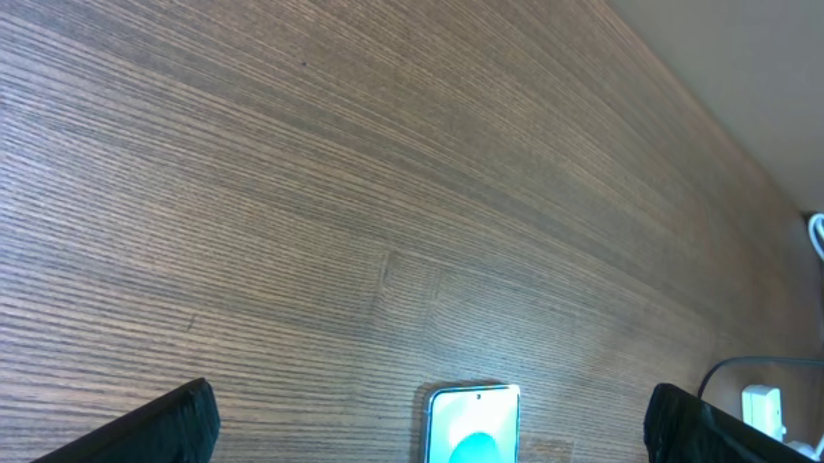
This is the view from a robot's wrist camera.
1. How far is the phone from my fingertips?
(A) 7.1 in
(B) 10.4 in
A
